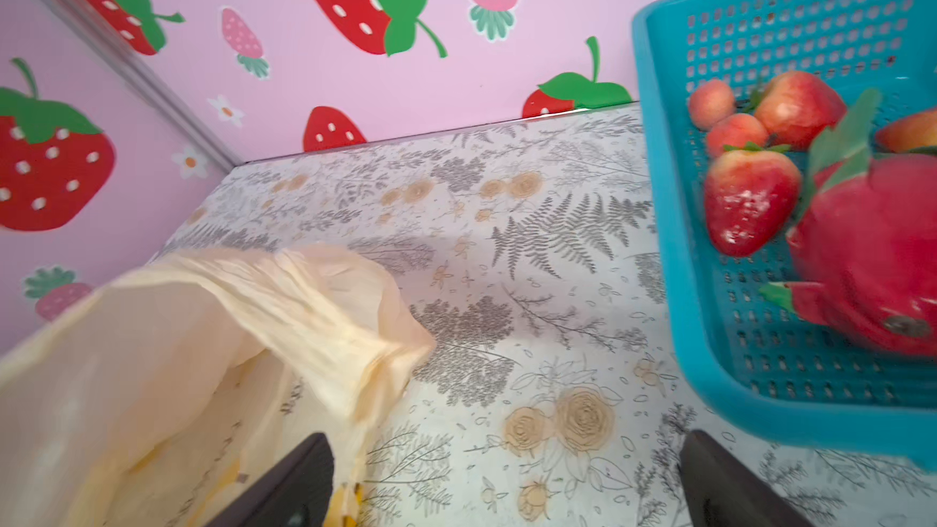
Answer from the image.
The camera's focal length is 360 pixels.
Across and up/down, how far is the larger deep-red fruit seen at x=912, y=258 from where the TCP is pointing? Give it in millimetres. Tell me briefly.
Move 176 millimeters to the right and 14 millimeters up.

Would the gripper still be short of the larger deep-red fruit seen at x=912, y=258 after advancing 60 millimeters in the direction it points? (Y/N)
Y

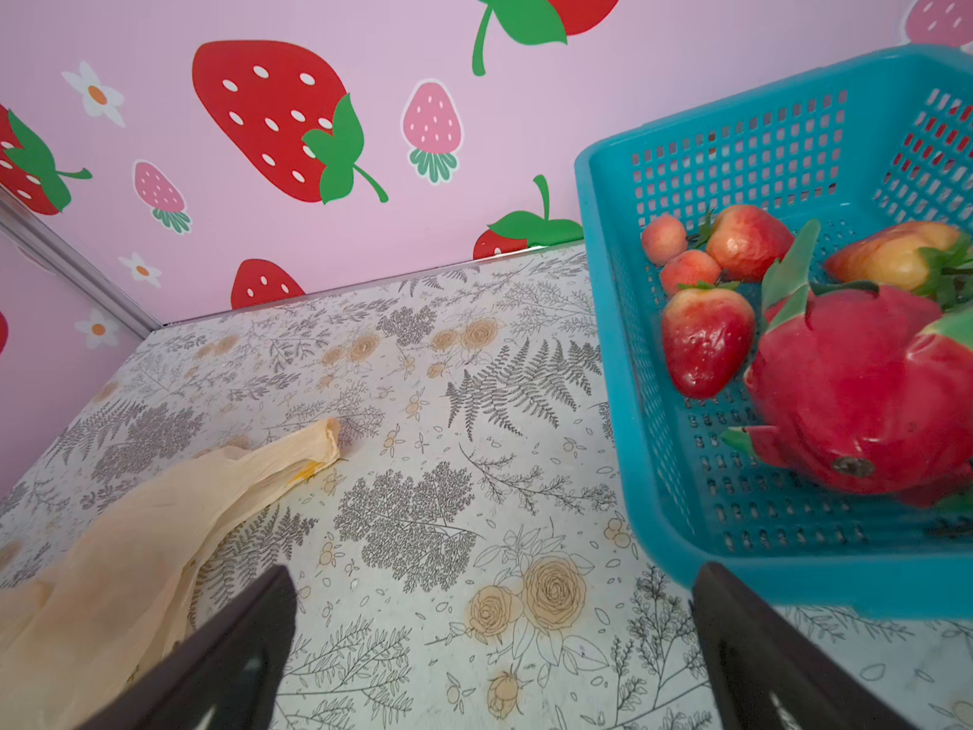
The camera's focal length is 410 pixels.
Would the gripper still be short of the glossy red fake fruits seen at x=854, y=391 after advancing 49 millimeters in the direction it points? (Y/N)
Y

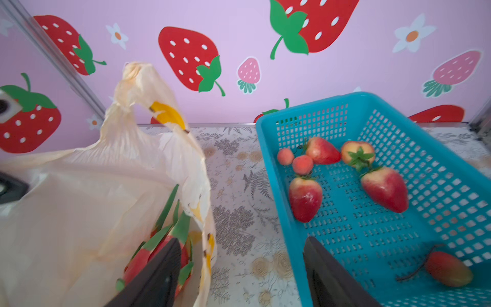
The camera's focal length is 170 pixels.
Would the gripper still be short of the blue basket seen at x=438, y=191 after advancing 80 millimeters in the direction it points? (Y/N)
Y

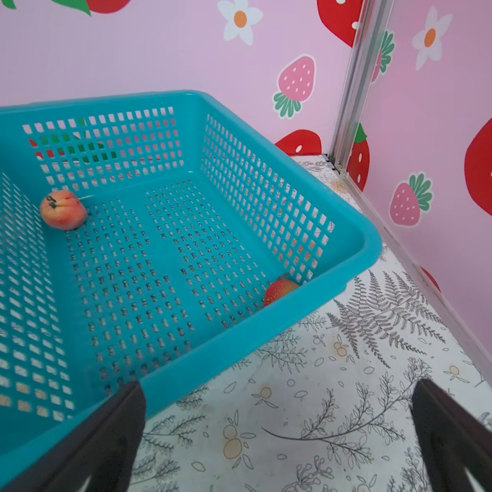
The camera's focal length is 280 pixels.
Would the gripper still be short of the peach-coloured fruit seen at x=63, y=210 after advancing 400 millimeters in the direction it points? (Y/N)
N

